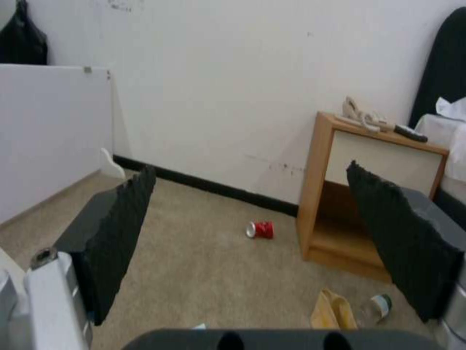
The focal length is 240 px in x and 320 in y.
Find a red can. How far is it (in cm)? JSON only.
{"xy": [261, 229], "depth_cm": 104.9}
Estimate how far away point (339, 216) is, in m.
1.128
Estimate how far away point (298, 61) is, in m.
1.099
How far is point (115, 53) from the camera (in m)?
1.238
